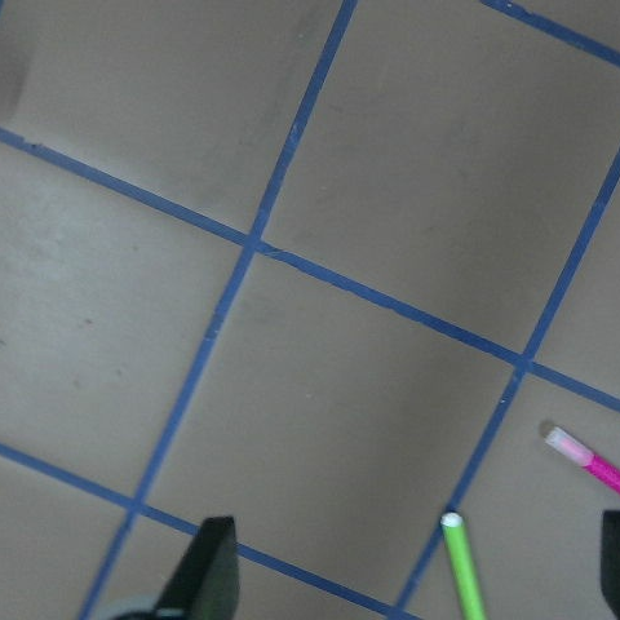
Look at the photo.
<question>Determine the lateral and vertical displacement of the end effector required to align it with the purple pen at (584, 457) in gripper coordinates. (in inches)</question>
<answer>6.2 right, 3.7 down</answer>
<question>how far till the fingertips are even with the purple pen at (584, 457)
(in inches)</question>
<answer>12.4</answer>
